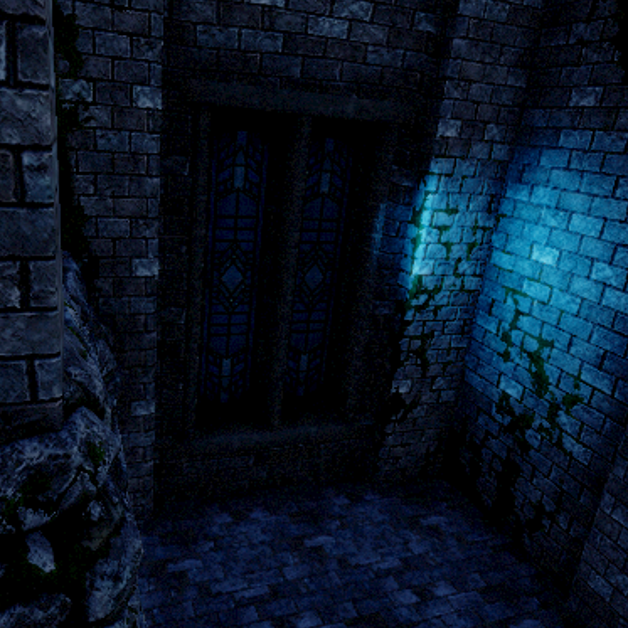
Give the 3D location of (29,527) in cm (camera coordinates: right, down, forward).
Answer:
(-108, 81, 194)

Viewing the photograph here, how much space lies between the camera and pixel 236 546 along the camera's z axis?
5.75 m

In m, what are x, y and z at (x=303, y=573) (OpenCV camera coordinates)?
(-0.13, 2.66, 5.54)

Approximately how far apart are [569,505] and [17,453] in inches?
216

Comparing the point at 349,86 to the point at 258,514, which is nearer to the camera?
the point at 349,86

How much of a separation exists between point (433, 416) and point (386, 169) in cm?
320

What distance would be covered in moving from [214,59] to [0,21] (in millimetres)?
3592

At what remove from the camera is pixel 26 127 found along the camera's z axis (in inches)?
65.2

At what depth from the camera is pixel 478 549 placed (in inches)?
247

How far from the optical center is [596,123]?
5.33m

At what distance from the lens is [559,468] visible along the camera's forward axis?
582cm

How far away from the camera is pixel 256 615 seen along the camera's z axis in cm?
497

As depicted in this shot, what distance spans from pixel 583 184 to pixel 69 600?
5479 mm

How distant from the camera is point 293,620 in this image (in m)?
4.99

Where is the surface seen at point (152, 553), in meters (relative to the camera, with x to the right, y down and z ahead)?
(-1.70, 2.49, 5.47)

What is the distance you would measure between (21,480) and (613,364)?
5.07 meters

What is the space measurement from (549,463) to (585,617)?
1407 millimetres

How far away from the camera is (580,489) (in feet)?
18.4

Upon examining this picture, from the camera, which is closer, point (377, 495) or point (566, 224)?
point (566, 224)

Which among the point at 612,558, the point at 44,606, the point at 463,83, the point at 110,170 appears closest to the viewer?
the point at 44,606

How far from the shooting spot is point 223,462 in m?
6.35

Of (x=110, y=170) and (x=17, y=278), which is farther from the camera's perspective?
(x=110, y=170)

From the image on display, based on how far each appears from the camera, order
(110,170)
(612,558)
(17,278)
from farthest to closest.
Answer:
(612,558) → (110,170) → (17,278)
